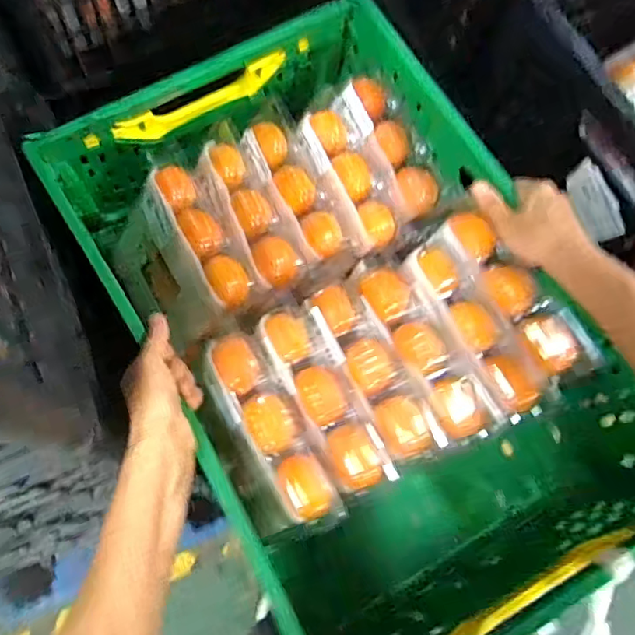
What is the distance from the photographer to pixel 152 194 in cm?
58.2

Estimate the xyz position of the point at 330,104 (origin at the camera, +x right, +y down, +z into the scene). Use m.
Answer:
(0.012, -0.257, 0.663)

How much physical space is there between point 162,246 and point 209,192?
0.081m

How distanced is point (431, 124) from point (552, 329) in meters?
0.246

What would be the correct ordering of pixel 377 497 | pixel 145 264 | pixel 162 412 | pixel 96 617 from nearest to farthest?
pixel 96 617 < pixel 162 412 < pixel 145 264 < pixel 377 497

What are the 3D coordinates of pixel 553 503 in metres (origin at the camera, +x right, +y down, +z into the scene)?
(0.260, 0.210, 0.657)

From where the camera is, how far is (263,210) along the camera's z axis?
0.589 meters

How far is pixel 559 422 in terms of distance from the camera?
65.2 cm

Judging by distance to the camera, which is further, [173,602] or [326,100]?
[173,602]

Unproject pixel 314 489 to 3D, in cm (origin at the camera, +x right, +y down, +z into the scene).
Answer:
(-0.5, 14.9, 47.5)

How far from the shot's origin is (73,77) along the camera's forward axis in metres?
0.825

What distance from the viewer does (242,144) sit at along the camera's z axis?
611 millimetres

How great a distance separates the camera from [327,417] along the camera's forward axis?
50.2cm

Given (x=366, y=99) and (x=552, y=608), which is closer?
(x=552, y=608)

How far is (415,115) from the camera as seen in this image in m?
0.616

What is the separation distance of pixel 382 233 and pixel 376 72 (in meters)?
0.204

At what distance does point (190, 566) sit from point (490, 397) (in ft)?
3.541

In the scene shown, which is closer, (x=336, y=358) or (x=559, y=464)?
(x=336, y=358)

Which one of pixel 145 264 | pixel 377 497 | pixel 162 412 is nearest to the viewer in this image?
pixel 162 412

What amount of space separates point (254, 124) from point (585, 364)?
42.0cm

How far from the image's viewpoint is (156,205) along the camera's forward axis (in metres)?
0.578

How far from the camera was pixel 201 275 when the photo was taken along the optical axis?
0.556 meters

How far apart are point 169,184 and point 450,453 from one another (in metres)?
0.460
